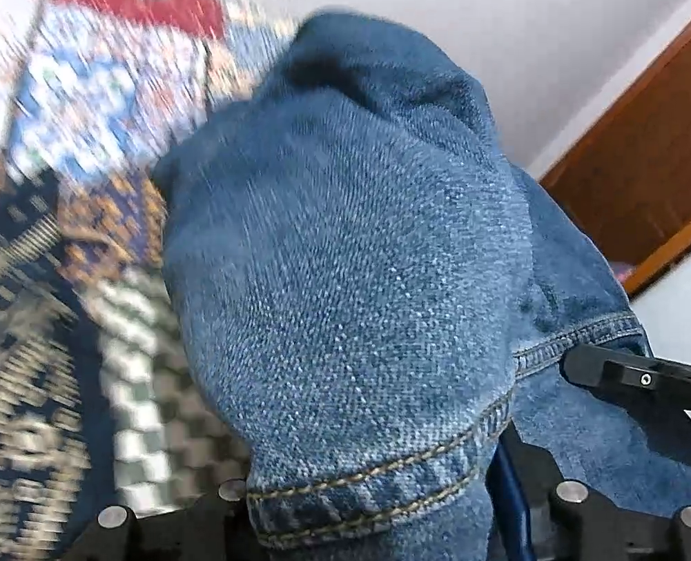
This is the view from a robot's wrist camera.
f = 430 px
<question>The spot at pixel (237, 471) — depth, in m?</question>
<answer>Maybe 0.217 metres.</answer>
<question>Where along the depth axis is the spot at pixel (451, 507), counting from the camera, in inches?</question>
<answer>Estimated at 2.8 inches.</answer>
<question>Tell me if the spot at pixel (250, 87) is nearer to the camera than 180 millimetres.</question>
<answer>no</answer>
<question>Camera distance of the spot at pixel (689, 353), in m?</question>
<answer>Maybe 0.942 metres.</answer>
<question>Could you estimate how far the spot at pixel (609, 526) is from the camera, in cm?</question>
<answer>Close to 5.9 centimetres.</answer>
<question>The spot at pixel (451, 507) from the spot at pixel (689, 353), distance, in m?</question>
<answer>About 1.336 metres apart.</answer>
